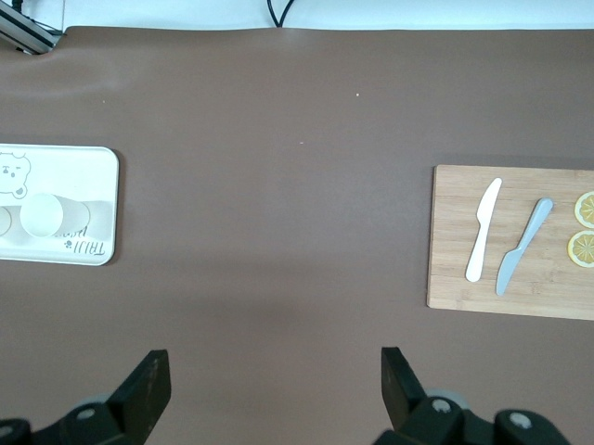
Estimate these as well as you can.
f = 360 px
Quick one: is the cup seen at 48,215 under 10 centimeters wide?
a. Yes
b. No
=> a
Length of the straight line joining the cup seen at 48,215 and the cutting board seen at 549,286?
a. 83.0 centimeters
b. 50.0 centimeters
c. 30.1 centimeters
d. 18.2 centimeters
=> a
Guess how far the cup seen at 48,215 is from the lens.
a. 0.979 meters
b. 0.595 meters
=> b
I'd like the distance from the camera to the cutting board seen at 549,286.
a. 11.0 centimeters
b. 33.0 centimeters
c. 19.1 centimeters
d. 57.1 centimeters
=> d
